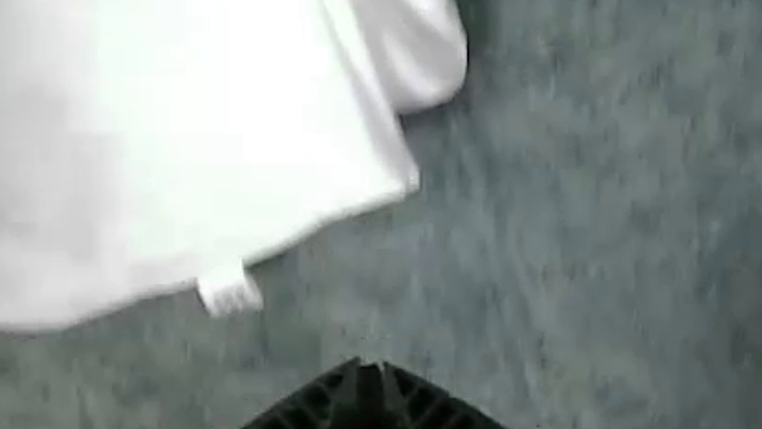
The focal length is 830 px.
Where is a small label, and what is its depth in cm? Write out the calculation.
Pixel: (226, 290)
Edge pixels: (201, 296), (255, 285)
Size in the image = √((255 - 201)² + (296 - 285)²) = 55 px
Actual size ≈ 1.4 cm
Depth = focal length · actual size / size in the image = 830 · 1.4 / 55 = 21.1 cm
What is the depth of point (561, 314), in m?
0.21
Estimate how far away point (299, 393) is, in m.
0.12
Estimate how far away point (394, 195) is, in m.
0.18
